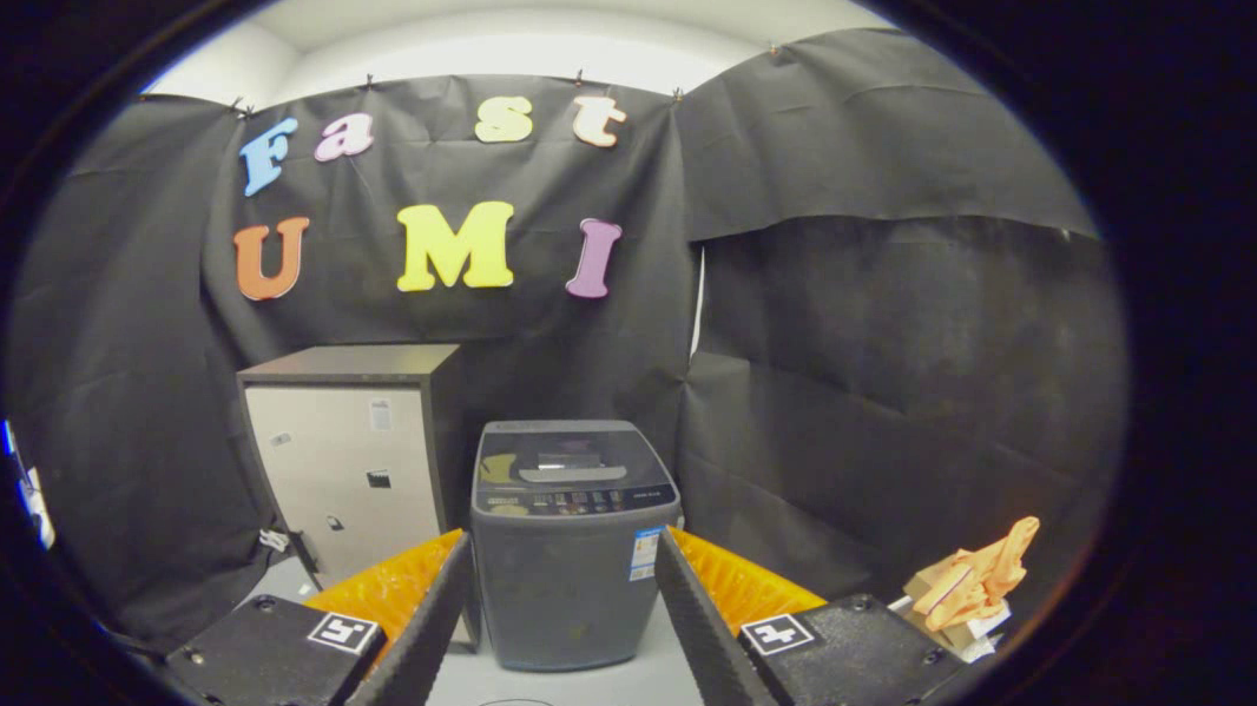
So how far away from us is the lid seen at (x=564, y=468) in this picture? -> 84.3 cm
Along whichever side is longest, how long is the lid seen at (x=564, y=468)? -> 40.0 cm
